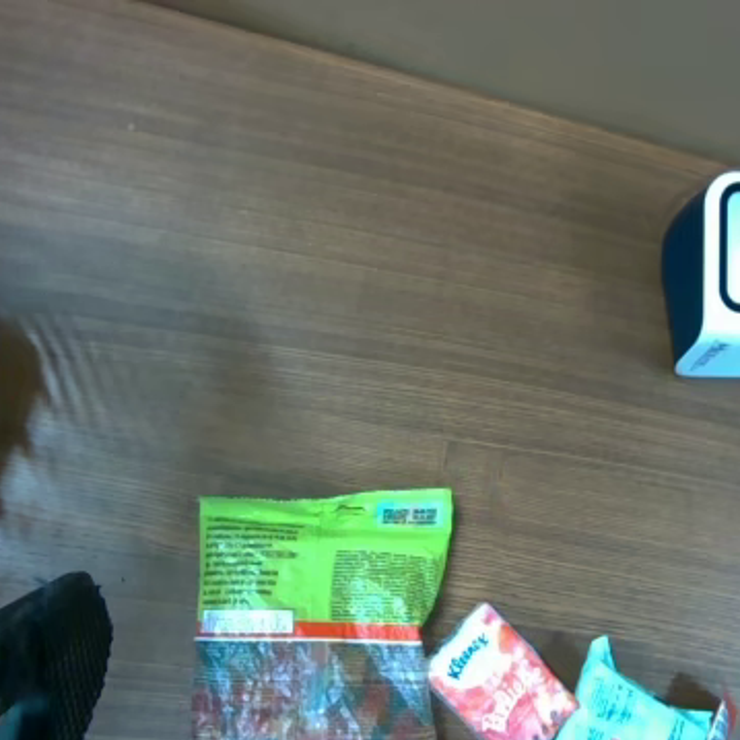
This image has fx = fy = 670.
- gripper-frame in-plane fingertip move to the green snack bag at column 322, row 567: left by 7cm, down by 18cm
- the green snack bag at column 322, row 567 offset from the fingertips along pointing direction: 21cm
